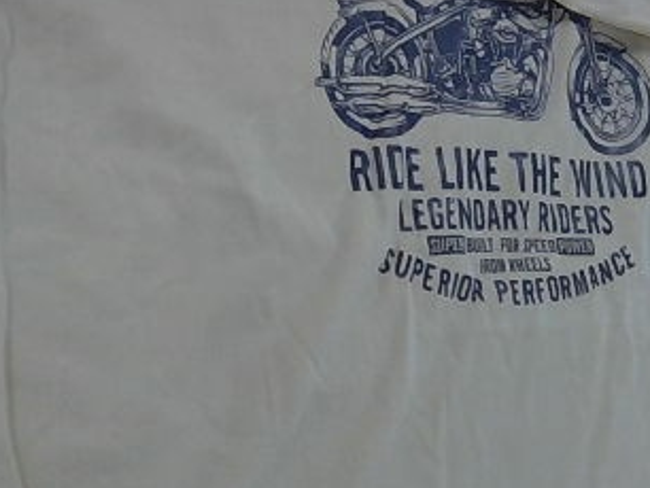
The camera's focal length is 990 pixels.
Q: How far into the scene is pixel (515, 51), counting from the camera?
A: 41.4 centimetres.
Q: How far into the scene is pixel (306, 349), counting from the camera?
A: 33.9 centimetres.
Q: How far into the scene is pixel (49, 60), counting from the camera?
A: 30.5 centimetres.
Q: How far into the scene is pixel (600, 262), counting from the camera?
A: 42.0 centimetres.
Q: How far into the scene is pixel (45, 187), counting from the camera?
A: 30.0 centimetres.
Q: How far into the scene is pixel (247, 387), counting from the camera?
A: 32.5 centimetres.
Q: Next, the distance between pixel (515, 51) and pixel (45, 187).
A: 21.0 centimetres.
